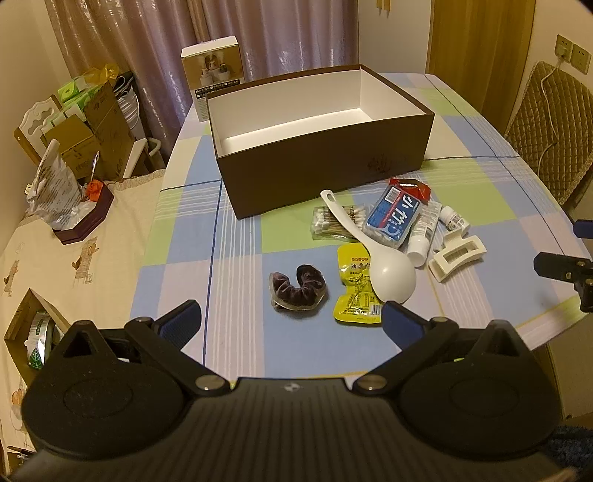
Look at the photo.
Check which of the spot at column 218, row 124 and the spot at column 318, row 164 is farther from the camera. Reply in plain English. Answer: Comparing how far the spot at column 218, row 124 and the spot at column 318, row 164 are from the camera, the farther is the spot at column 218, row 124.
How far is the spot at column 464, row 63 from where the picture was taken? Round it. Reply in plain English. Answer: Measured from the camera, the spot at column 464, row 63 is 69 cm away.
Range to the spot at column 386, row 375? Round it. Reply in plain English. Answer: From where the picture was taken, the spot at column 386, row 375 is about 6 cm away.
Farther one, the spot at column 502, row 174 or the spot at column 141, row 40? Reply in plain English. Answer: For the spot at column 502, row 174 versus the spot at column 141, row 40, the deeper object is the spot at column 141, row 40.
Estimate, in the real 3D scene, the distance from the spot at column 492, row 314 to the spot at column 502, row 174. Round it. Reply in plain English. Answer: The vector from the spot at column 492, row 314 to the spot at column 502, row 174 has a length of 33 cm.
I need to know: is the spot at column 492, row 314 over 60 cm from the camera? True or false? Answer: False
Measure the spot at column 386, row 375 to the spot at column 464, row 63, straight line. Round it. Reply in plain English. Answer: Measured in 3D, the distance from the spot at column 386, row 375 to the spot at column 464, row 63 is 108 cm.
